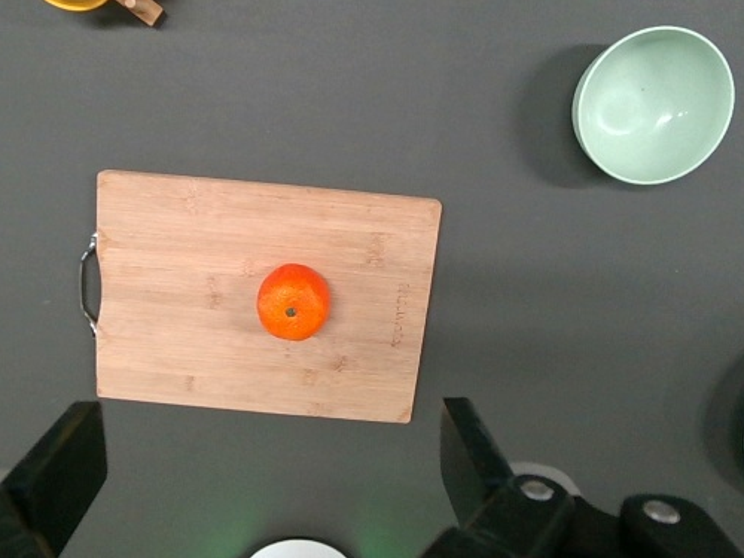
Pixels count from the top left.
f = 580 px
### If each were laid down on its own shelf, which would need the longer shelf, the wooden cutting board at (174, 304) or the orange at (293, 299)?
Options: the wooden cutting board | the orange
the wooden cutting board

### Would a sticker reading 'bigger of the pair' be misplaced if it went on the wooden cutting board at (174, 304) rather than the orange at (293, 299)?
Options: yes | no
no

